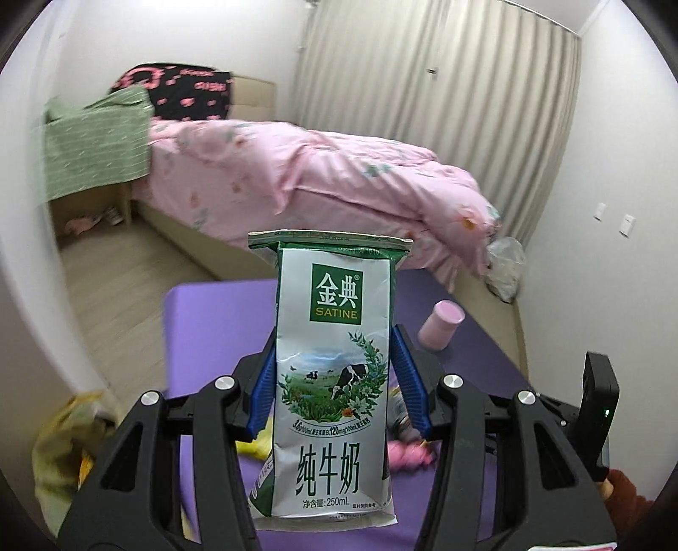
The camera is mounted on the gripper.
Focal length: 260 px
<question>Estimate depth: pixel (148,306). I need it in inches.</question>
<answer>approx. 35.4 in</answer>
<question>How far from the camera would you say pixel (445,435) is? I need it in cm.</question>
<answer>approx. 6.3 cm</answer>
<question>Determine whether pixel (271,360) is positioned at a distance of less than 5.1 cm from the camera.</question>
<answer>no</answer>
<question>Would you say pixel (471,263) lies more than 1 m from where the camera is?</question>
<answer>no</answer>
